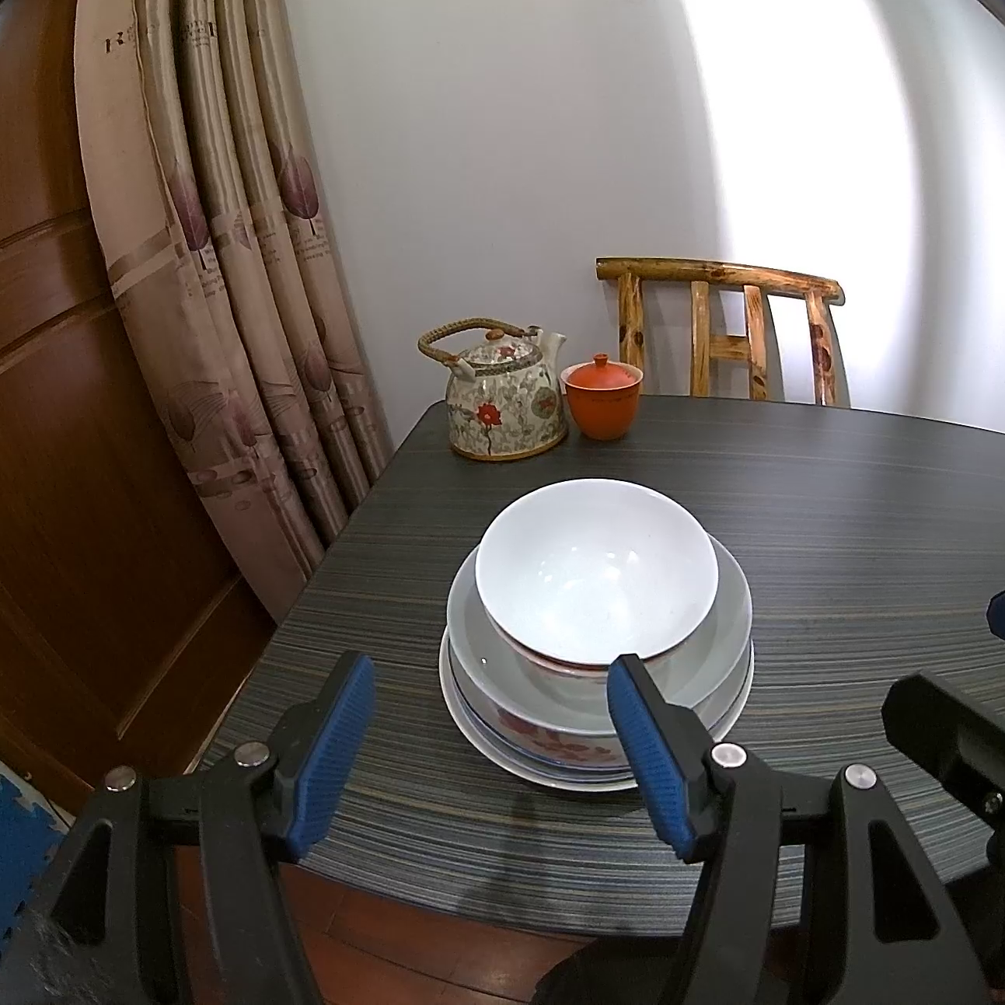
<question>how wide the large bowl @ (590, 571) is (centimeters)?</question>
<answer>Something like 11.3cm.</answer>
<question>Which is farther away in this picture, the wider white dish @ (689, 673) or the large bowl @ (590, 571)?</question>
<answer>The farther one is the large bowl.</answer>
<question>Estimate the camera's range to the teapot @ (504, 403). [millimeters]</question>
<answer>The depth is 466mm.</answer>
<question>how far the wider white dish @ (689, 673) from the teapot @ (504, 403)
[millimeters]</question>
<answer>I get 345mm.</answer>
